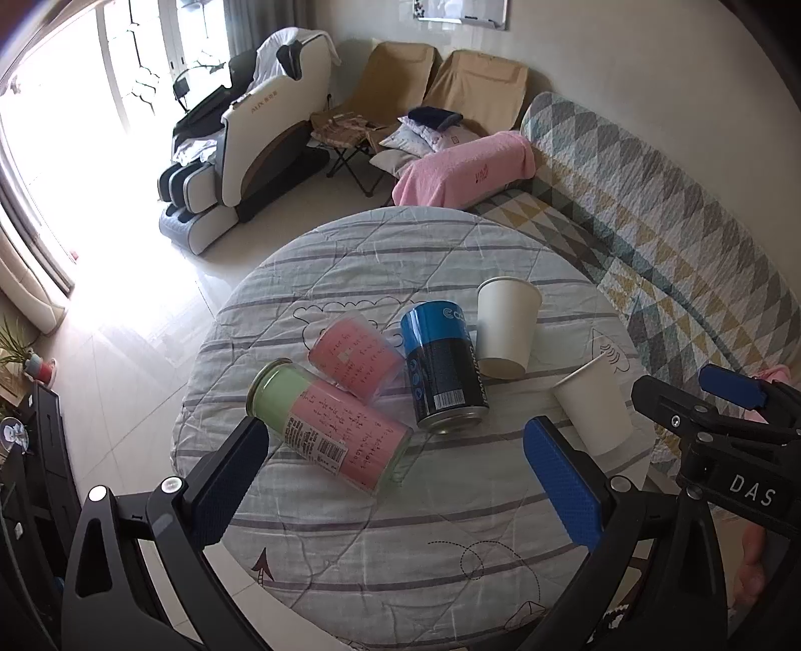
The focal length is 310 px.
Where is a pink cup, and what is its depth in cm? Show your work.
Location: (351, 351)
Edges: (327, 329), (384, 387)
Size in the image = sqrt((384 - 327)^2 + (387 - 329)^2) = 81 px
True size ≈ 7.2 cm
Depth = focal length * true size / size in the image = 310 * 7.2 / 81 = 27.6 cm
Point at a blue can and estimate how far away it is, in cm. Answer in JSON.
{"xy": [449, 394], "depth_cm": 24.1}
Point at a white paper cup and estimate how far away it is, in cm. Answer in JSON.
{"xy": [510, 301], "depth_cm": 29.0}
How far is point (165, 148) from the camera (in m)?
1.636
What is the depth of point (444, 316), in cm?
28.1
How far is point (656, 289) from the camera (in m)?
0.853
